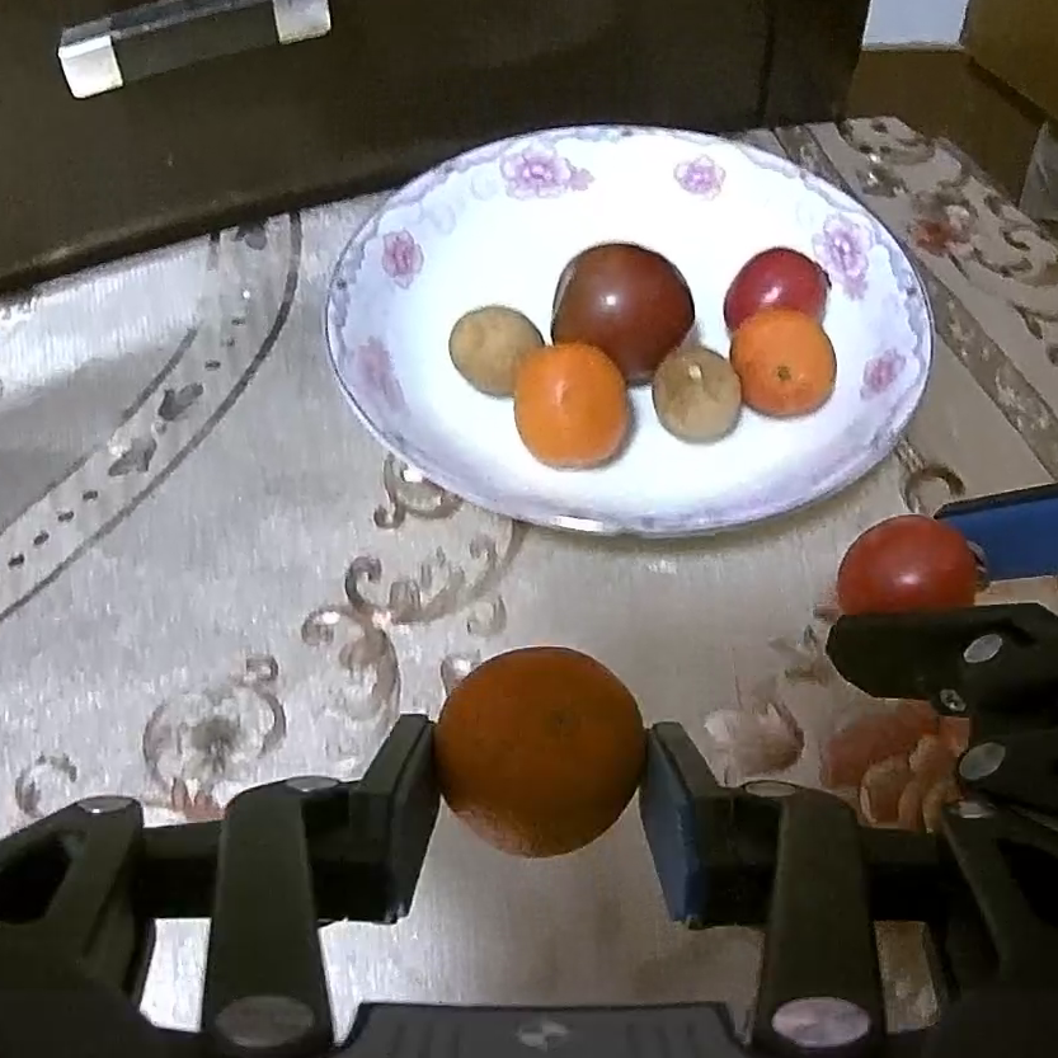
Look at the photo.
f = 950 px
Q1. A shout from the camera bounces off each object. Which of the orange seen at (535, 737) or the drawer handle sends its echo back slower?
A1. The drawer handle

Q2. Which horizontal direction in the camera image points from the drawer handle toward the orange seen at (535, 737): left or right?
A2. Right

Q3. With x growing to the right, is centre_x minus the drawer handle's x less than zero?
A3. No

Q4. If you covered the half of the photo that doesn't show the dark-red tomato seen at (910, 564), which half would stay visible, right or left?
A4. Right

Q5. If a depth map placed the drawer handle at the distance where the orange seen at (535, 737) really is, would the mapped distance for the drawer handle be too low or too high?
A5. Too low

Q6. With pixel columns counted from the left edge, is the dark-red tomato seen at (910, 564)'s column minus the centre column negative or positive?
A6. Positive

